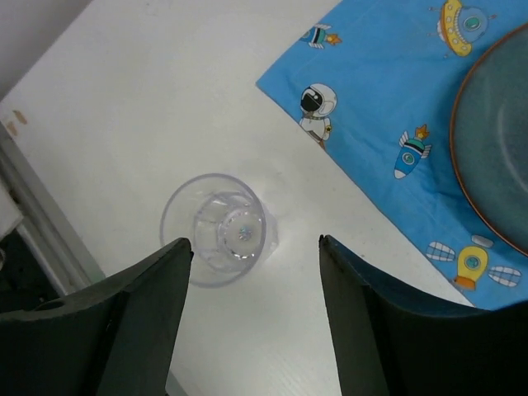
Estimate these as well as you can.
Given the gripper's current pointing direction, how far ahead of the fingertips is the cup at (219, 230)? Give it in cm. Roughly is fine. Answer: 11 centimeters.
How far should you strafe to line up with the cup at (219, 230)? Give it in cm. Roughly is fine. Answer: 4 centimeters to the left.
